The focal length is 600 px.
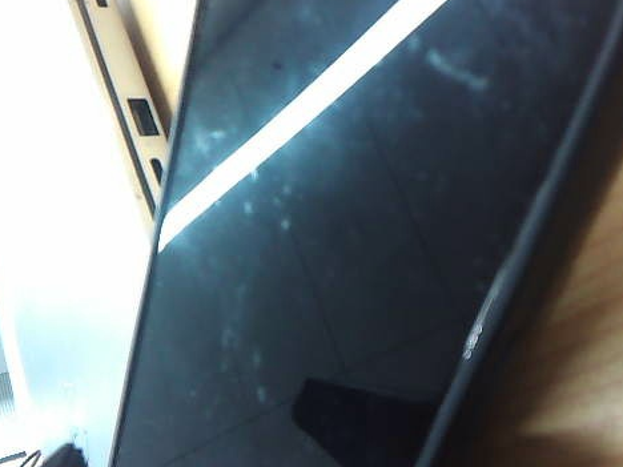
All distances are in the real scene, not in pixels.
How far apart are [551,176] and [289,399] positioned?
57 millimetres

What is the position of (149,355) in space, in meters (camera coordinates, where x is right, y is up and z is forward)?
(-0.035, -0.027, 0.132)

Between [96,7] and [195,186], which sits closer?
[195,186]

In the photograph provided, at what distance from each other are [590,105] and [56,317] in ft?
0.88

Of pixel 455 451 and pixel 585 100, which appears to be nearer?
pixel 585 100

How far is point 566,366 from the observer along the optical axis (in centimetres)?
8.2

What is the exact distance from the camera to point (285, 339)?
0.10 metres

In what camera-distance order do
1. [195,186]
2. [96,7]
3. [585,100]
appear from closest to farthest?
[585,100], [195,186], [96,7]

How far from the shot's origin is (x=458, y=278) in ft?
0.25

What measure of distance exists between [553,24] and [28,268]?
1.055 ft

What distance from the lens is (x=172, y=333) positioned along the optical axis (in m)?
0.12

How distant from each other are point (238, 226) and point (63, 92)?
0.13 m

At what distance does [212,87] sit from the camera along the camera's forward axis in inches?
4.26

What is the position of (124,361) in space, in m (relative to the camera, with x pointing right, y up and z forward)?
(-0.061, -0.041, 0.197)

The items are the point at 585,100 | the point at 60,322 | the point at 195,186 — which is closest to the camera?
the point at 585,100

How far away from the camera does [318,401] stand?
95 millimetres

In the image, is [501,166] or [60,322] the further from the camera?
[60,322]

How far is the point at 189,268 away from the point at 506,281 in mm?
66

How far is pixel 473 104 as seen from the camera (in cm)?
7.2

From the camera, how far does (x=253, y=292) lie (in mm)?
105

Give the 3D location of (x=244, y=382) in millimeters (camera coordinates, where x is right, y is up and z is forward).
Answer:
(-12, -27, 109)

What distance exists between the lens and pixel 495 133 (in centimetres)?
7.0

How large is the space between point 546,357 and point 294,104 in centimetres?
5.2
